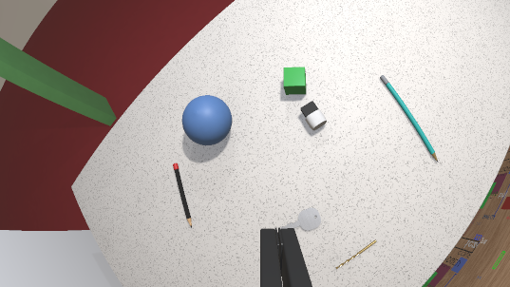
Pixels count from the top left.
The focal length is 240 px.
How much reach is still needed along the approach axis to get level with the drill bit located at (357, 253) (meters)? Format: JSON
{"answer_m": 0.122}

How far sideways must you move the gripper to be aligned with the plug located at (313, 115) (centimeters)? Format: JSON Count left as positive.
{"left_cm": -5.7}

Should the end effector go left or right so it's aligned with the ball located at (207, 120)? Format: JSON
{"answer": "left"}

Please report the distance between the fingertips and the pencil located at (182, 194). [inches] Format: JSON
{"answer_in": 8.9}

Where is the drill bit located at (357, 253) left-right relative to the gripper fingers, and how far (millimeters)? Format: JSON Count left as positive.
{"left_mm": -112}

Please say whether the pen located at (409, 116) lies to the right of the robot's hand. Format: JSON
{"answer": true}

